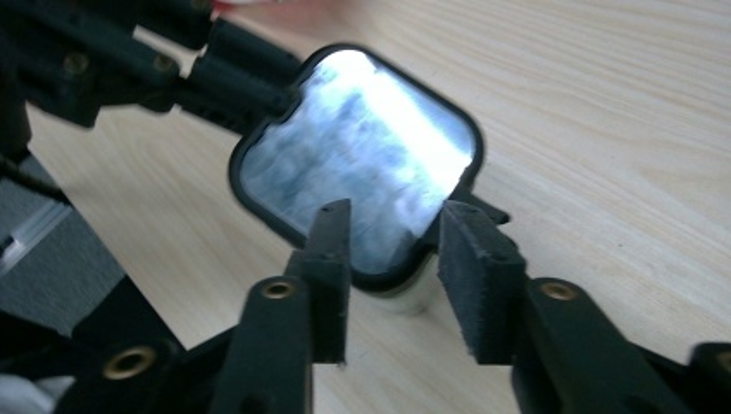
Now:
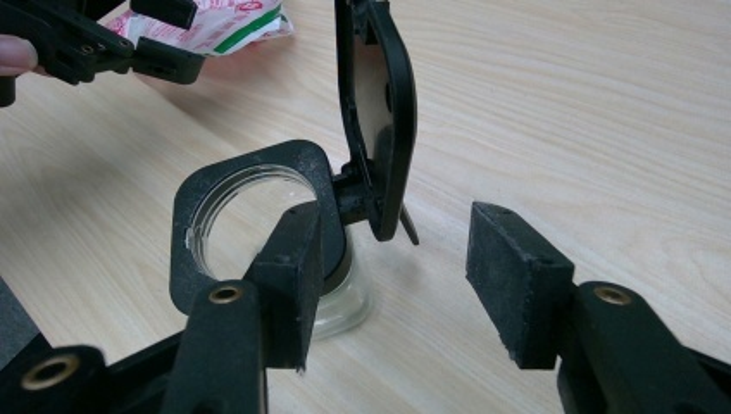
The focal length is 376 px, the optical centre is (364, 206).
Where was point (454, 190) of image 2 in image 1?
[559, 156]
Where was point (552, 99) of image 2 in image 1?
[681, 49]
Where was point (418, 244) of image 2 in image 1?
[519, 214]
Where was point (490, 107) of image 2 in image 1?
[602, 60]
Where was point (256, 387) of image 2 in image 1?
on the gripper
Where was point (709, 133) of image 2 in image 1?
out of view
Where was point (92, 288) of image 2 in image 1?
[178, 245]
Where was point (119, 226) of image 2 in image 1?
[199, 183]
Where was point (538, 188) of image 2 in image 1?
[661, 156]
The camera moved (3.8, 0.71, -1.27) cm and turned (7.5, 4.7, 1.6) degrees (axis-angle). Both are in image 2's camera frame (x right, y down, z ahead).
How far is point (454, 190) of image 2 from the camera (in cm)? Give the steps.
Match in image 1: (559, 156)
Lens distortion: small
With the camera's turn undone = (559, 156) rotated by (-7.5, -4.7, -1.6) degrees = (519, 202)
Disparity in x = 519 - 454 = 65 px
Pixels from centre = 519 - 364 = 155 px
Depth = (focal length * move right - pixels from centre * move ahead) / disparity = (376 * 3.8 - 155 * (-1.27)) / 65 = (1428.8 - (-196.85)) / 65 = 1625.65 / 65 = 25.0 cm
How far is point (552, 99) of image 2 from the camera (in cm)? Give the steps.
Match in image 1: (681, 49)
Lens distortion: small
With the camera's turn undone = (681, 49) rotated by (-7.5, -4.7, -1.6) degrees = (616, 104)
Disparity in x = 616 - 552 = 64 px
Pixels from centre = 616 - 364 = 252 px
Depth = (focal length * move right - pixels from centre * move ahead) / disparity = (376 * 3.8 - 252 * (-1.27)) / 64 = (1428.8 - (-320.04)) / 64 = 1748.84 / 64 = 27.3 cm
